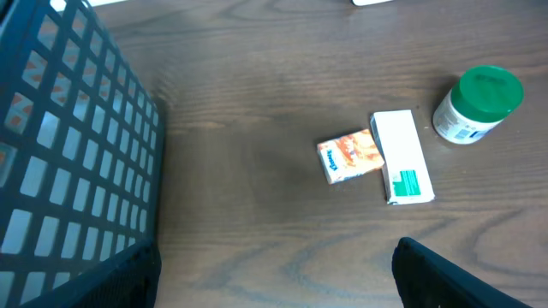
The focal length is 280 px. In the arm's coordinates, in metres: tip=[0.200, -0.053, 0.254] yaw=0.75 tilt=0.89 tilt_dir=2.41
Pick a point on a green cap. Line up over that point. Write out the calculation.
Green cap: pixel (488, 93)
Going straight down, the gripper lands at: (296, 273)
Gap right in the image ≈ 0.223 m
Gap up in the image ≈ 0.186 m
Image right, in the arm's axes = (cos(yaw), sin(yaw)) = (cos(0.75), sin(0.75)) = (0.732, 0.682)
Image up, in the arm's axes = (-sin(yaw), cos(yaw)) = (-0.682, 0.732)
Move = gap right * image right + gap up * image up = 0.223 * (0.732, 0.682) + 0.186 * (-0.682, 0.732) = (0.036, 0.288) m
New position = tip + move = (0.200, -0.053) + (0.036, 0.288) = (0.236, 0.235) m
Length of the move = sqrt(0.036^2 + 0.288^2) = 0.290 m
Lined up before moving (within 0.02 m)? 0.290 >= 0.02, so no
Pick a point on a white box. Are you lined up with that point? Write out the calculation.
White box: pixel (408, 184)
Going straight down, the gripper lands at: (296, 273)
Gap right in the image ≈ 0.139 m
Gap up in the image ≈ 0.101 m
Image right, in the arm's axes = (cos(yaw), sin(yaw)) = (cos(0.75), sin(0.75)) = (0.732, 0.682)
Image up, in the arm's axes = (-sin(yaw), cos(yaw)) = (-0.682, 0.732)
Move = gap right * image right + gap up * image up = 0.139 * (0.732, 0.682) + 0.101 * (-0.682, 0.732) = (0.033, 0.169) m
New position = tip + move = (0.200, -0.053) + (0.033, 0.169) = (0.233, 0.116) m
Length of the move = sqrt(0.033^2 + 0.169^2) = 0.172 m
Lined up (within 0.02 m)? 0.172 >= 0.02, so no
